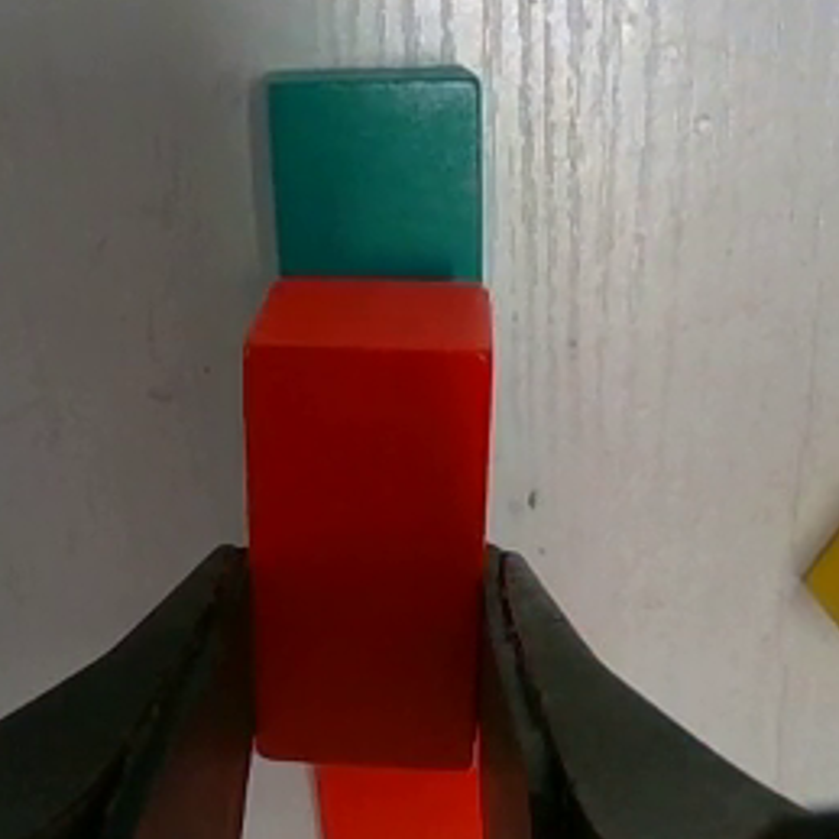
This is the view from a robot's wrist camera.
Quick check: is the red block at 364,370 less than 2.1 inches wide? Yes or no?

Yes.

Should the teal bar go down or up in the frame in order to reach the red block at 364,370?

Down.

